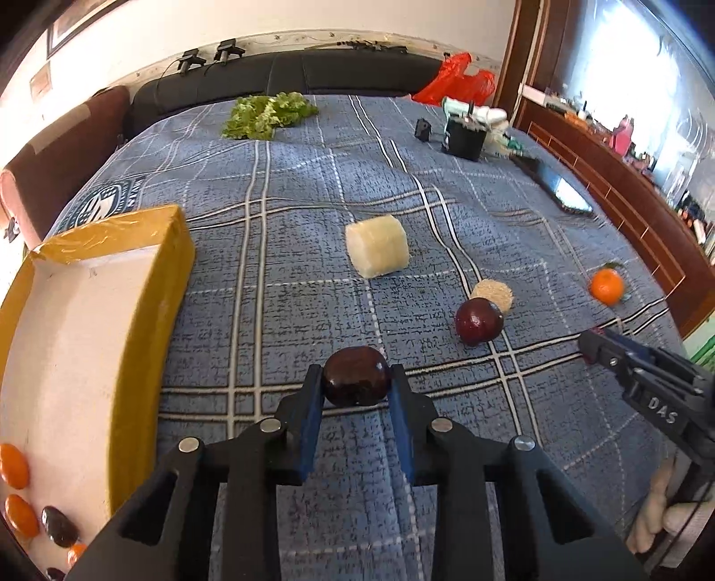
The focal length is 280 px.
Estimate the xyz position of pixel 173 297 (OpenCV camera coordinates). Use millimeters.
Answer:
(-112, -2, 142)

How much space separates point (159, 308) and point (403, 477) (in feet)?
0.51

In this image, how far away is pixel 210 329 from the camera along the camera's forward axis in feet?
0.49

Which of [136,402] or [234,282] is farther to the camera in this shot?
[234,282]

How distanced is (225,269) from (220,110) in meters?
0.47

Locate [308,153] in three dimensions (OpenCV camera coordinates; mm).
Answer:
(-50, -154, 255)

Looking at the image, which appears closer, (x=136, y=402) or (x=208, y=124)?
(x=136, y=402)

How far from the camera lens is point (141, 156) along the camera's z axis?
29.6 centimetres

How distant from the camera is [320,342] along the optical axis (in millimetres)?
151

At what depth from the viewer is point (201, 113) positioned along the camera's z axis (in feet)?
1.29

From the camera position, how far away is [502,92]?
1.06m

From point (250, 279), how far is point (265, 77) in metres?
1.34

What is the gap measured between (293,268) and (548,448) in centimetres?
20.2

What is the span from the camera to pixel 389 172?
23.3cm

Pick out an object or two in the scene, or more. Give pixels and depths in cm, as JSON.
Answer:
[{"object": "dark glossy round plum", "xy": [356, 376], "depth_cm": 10.8}]

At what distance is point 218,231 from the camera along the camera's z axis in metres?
0.20

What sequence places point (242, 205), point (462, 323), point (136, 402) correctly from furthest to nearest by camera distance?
point (242, 205) > point (462, 323) > point (136, 402)

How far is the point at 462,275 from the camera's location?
0.19 m
